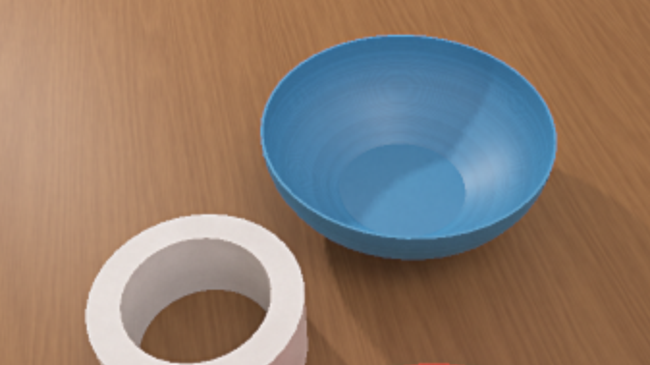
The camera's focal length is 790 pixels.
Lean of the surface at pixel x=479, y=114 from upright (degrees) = 45
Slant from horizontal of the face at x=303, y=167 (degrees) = 38
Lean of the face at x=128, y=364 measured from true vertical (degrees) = 90
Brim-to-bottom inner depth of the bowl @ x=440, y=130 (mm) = 56
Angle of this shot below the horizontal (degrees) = 47
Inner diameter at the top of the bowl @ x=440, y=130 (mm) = 170
